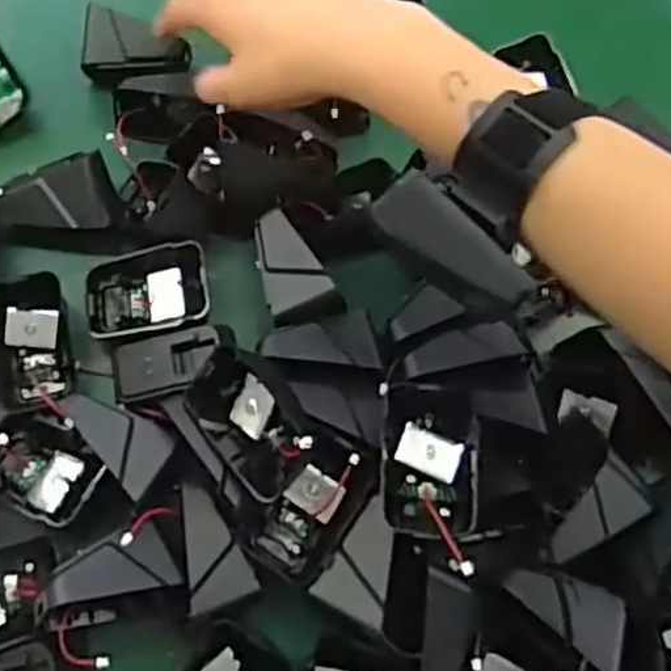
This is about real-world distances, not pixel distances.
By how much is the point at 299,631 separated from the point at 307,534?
4.6 centimetres

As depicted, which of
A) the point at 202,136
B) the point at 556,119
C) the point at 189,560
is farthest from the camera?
the point at 202,136

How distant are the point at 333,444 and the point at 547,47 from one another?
0.283 m

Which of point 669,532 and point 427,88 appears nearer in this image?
point 427,88

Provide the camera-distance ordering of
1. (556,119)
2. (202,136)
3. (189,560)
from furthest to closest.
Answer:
(202,136), (189,560), (556,119)

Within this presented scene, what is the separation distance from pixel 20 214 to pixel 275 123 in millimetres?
156

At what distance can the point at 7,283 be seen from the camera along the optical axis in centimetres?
43.0

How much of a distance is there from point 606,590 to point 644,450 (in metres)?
0.073

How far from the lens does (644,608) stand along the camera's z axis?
0.435m

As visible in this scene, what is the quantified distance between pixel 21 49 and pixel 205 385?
265 millimetres

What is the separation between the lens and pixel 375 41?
1.188 ft

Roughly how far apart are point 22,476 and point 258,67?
24.0 cm

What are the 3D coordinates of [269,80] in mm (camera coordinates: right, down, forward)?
(-32, -122, 383)

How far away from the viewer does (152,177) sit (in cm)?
48.9

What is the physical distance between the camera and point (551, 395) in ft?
1.506

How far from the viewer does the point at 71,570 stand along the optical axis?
15.47 inches

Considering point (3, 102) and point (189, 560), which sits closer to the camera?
point (189, 560)

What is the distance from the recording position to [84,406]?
0.417 meters

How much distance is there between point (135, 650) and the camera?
431mm

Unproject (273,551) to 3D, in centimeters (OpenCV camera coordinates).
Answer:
(-3.3, 10.4, 43.7)

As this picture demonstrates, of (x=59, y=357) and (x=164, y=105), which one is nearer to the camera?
(x=59, y=357)

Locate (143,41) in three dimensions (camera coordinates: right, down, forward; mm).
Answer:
(-119, -182, 485)

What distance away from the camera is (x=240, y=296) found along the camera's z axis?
0.484 metres
